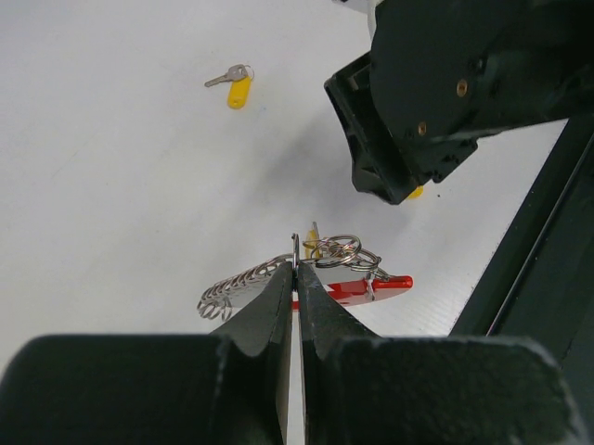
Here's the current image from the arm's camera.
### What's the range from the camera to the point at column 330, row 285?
7.9 in

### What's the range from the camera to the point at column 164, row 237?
15.1 in

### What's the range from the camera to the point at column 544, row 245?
14.8 in

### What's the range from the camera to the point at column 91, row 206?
15.5 in

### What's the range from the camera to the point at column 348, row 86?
9.1 in

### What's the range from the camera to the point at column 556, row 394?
1.2 in

